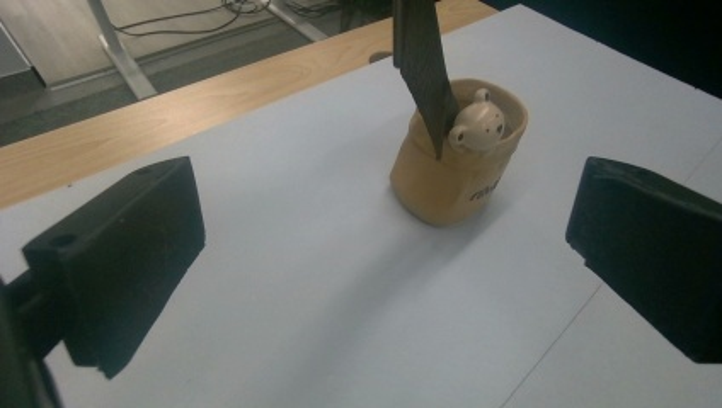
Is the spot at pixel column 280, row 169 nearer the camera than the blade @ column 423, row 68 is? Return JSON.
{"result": false}

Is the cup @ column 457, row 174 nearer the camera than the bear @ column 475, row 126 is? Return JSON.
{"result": false}

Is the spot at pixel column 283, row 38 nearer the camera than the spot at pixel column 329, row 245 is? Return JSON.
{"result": false}

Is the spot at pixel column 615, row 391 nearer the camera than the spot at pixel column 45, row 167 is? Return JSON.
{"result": true}

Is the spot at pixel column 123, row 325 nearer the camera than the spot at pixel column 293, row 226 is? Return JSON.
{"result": true}

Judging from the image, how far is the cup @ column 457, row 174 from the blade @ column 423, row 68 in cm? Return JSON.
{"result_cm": 9.9}

